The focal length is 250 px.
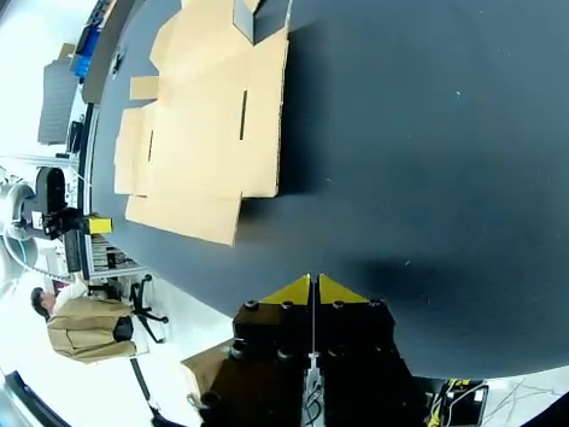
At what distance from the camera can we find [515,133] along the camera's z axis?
0.09 meters

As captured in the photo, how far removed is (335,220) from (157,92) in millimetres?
330

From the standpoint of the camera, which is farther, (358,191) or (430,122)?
(358,191)

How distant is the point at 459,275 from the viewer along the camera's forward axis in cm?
11.2

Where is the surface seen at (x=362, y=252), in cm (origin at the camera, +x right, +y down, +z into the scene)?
(4.6, 2.4, 14.6)

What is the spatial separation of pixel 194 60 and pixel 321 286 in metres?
0.29

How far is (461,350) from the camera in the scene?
10.9cm

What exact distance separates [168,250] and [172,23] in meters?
0.37

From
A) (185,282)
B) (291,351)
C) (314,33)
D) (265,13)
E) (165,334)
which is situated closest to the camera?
(291,351)

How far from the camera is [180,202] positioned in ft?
0.85

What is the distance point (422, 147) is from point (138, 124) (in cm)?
39.9

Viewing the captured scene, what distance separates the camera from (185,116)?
10.26 inches

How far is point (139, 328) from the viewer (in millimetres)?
2413

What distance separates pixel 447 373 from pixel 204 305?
162.2 centimetres

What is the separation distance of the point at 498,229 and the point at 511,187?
0.02m

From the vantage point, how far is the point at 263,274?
0.635 feet

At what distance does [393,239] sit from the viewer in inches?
5.29

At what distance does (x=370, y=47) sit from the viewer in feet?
0.44

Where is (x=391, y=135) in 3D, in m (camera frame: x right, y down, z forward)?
(0.061, -0.044, 0.132)

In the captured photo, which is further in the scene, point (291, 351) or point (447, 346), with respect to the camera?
point (447, 346)

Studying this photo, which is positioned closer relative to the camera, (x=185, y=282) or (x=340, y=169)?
(x=340, y=169)

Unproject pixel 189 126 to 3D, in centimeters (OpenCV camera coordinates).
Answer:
(-10.6, -9.2, 25.3)

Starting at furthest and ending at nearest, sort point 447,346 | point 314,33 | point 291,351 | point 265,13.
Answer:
point 265,13 → point 314,33 → point 447,346 → point 291,351
